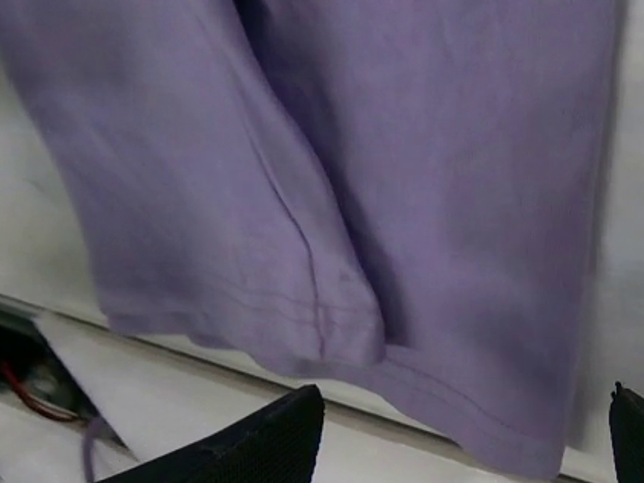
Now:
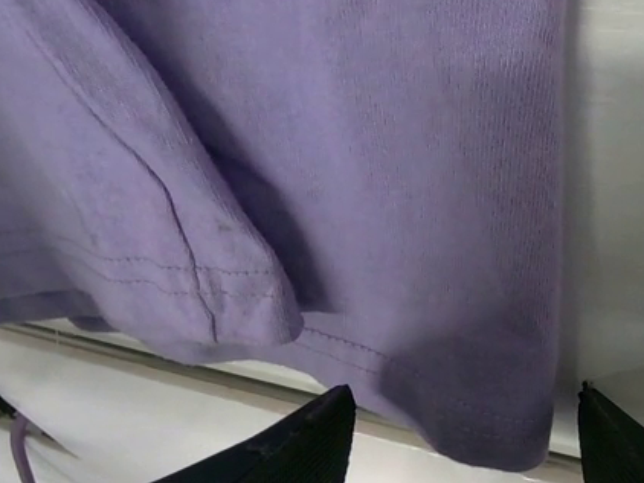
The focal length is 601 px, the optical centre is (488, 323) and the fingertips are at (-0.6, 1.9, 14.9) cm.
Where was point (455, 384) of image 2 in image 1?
[493, 407]
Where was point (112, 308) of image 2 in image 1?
[240, 327]
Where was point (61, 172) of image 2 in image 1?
[232, 229]
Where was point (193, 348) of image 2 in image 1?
[296, 365]
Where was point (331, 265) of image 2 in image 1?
[414, 311]
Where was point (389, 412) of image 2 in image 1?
[442, 428]
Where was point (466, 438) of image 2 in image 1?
[497, 452]
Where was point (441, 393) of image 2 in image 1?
[482, 414]
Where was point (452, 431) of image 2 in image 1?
[487, 446]
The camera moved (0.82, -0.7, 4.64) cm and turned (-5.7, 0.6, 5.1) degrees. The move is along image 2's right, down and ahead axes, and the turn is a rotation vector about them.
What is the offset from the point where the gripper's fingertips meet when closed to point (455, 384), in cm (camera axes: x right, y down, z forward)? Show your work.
Match in image 1: (493, 407)
Lens distortion: small
With the camera's turn undone = (493, 407) rotated by (5.7, -0.6, -5.1) degrees = (491, 346)
Parallax in y = 346 - 384 = -38 px
Pixels from centre = 346 - 323 = 23 px
Depth = (focal length · move down - pixels from centre · move ahead) / parallax = (601 · (-0.7) - 23 · 4.64) / (-38) = (-420.7 - 106.72) / (-38) = -527.42 / (-38) = 13.9 cm
Right of the camera = (x - centre x) · depth / focal length = (455 - 488) · 13.9 / 601 = -0.8 cm
Down from the camera = (y - centre y) · depth / focal length = (384 - 323) · 13.9 / 601 = 1.4 cm
From the fingertips = (right, down, depth) - fingertips = (-0.8, 1.4, 13.9) - (-0.6, 1.9, 14.9) = (-0.2, -0.5, -1.0) cm
Would the fingertips close on that exact spot? maybe
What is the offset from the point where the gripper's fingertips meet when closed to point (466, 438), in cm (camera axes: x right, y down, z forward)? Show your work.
Match in image 1: (497, 452)
Lens distortion: small
With the camera's turn undone = (497, 452) rotated by (5.7, -0.6, -5.1) degrees = (499, 390)
Parallax in y = 390 - 438 = -48 px
Pixels from centre = 390 - 323 = 67 px
Depth = (focal length · move down - pixels from centre · move ahead) / parallax = (601 · (-0.7) - 67 · 4.64) / (-48) = (-420.7 - 310.88) / (-48) = -731.58 / (-48) = 15.2 cm
Right of the camera = (x - centre x) · depth / focal length = (466 - 488) · 15.2 / 601 = -0.6 cm
Down from the camera = (y - centre y) · depth / focal length = (438 - 323) · 15.2 / 601 = 2.9 cm
From the fingertips = (right, down, depth) - fingertips = (-0.6, 2.9, 15.2) - (-0.6, 1.9, 14.9) = (0.0, 1.0, 0.3) cm
Would the fingertips close on that exact spot? yes
